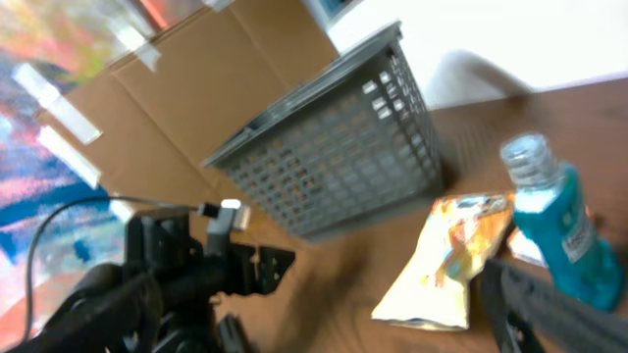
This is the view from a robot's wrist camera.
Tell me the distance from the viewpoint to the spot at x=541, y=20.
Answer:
54.9cm.
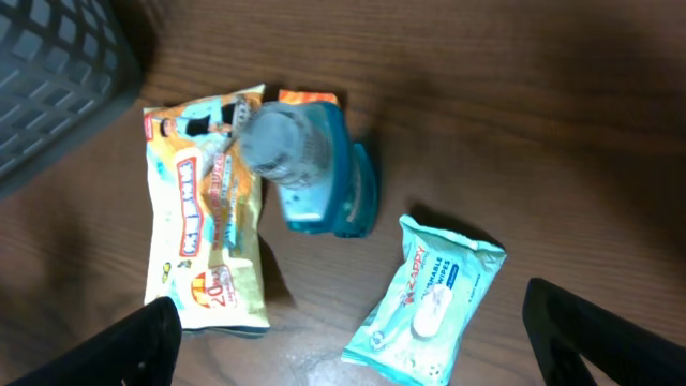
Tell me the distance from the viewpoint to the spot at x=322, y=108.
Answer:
18.1cm.
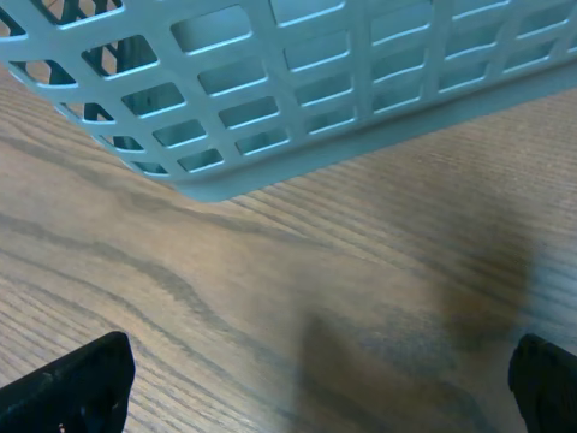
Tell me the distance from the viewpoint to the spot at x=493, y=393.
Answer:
16.3cm.
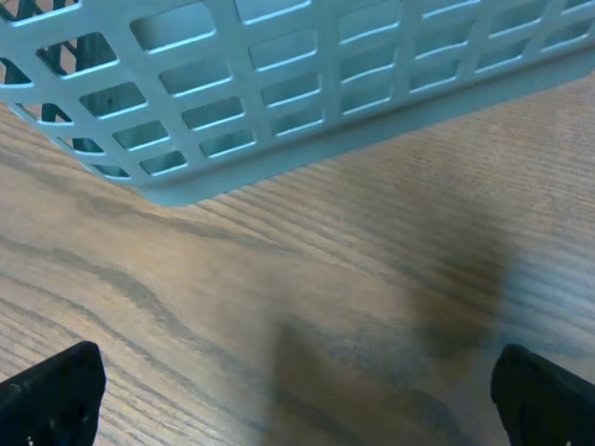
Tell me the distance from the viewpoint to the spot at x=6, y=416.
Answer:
6.5cm.
